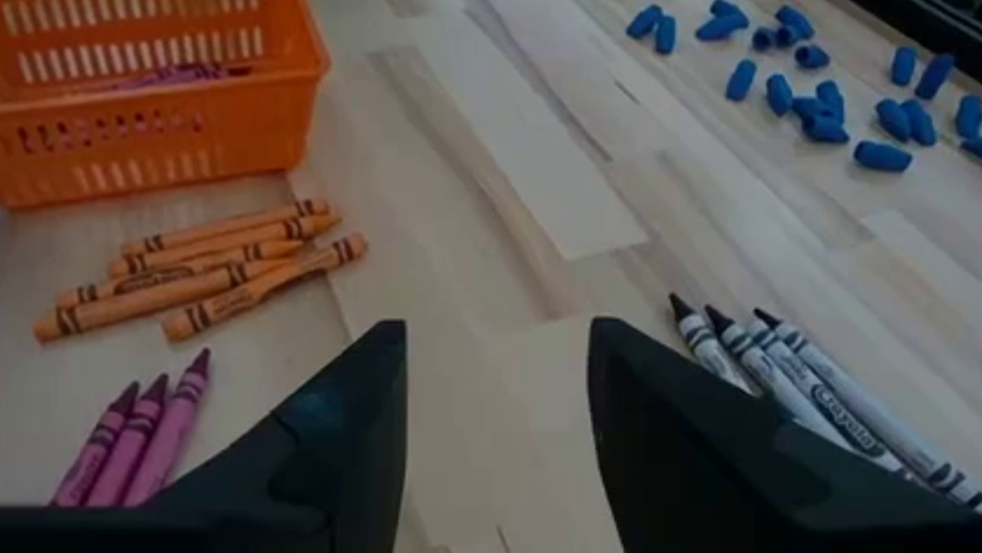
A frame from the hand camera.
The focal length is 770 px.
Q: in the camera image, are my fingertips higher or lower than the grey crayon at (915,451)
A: higher
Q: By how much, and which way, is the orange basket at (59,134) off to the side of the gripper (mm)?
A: left: 148 mm
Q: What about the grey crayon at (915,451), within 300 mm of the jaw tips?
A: yes
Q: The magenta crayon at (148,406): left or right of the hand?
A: left
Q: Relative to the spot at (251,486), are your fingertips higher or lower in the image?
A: higher
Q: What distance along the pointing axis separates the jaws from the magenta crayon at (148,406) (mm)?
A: 111 mm
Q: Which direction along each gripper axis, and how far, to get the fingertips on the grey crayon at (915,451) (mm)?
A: right: 147 mm; down: 100 mm; forward: 107 mm
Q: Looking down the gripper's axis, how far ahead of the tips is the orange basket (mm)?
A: 185 mm
